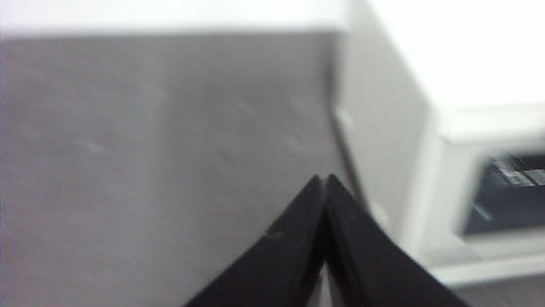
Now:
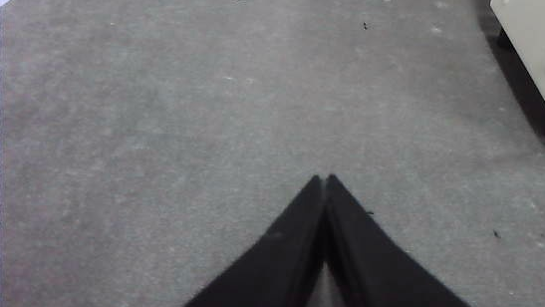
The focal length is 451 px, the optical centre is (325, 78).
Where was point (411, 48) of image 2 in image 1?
[264, 170]
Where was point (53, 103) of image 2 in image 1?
out of view
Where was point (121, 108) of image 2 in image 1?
out of view
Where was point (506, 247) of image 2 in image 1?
out of view
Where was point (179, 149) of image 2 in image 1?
out of view
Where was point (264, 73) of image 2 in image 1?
[112, 250]
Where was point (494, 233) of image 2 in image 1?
out of view
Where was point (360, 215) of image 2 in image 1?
on the gripper
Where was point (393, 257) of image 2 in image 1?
on the gripper
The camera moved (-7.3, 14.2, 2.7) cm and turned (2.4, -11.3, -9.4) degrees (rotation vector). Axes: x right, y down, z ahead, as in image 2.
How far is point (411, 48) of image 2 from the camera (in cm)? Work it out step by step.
Match in image 1: (264, 170)
Lens distortion: small
Without the rotation = (264, 170) rotated by (-2.4, 11.3, 9.4) degrees = (337, 185)
Shift in y = 185 - 48 = 137 px
Pixels from centre = 185 - 78 = 107 px
Depth = (focal length * move down - pixels from centre * move ahead) / shift = (451 * 14.2 - 107 * 2.7) / 137 = (6404.2 - 288.9) / 137 = 6115.3 / 137 = 44.6 cm
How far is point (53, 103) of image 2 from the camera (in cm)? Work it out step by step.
Match in image 1: out of view, so can't triangulate
Depth ~ 32.2 cm
